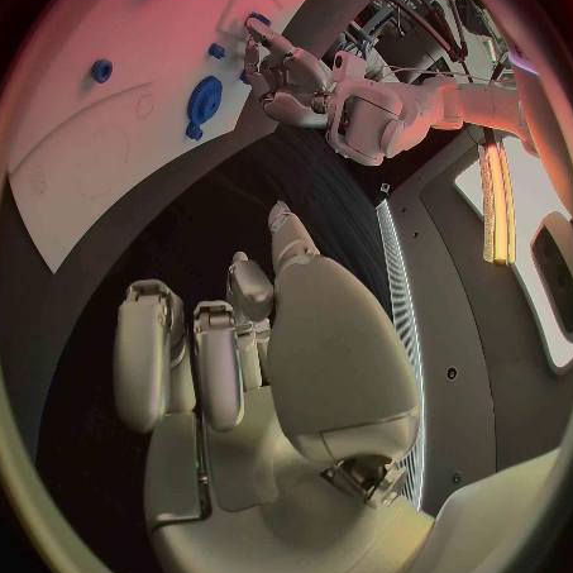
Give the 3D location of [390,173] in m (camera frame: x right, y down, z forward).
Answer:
(1.610, -1.400, 2.138)

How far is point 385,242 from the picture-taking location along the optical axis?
207.4 cm

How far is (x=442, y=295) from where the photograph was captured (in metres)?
1.193

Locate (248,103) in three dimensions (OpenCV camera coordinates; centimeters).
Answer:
(-9.7, -37.0, 32.8)

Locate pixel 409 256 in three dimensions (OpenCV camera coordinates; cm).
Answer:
(143.9, -28.2, 168.4)

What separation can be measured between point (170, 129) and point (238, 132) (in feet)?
0.944

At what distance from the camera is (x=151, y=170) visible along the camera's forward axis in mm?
176

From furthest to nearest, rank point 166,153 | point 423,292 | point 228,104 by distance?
point 423,292
point 228,104
point 166,153

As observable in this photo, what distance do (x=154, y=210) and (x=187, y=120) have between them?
0.493 ft

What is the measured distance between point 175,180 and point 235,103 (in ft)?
0.564

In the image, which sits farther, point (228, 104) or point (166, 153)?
point (228, 104)

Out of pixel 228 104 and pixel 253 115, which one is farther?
pixel 253 115

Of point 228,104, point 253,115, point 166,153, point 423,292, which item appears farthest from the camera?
point 423,292

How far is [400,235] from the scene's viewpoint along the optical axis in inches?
75.27

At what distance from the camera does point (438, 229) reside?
4.686 ft

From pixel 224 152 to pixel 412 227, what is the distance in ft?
7.475

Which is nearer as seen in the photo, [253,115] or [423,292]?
[253,115]

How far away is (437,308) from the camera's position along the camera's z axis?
1.198 metres

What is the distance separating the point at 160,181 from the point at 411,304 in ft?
6.373

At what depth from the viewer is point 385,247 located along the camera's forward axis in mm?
2035

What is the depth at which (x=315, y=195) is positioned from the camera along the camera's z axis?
1.251 meters

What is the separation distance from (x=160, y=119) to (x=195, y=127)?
6.7 cm

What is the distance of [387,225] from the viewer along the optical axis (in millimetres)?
2140
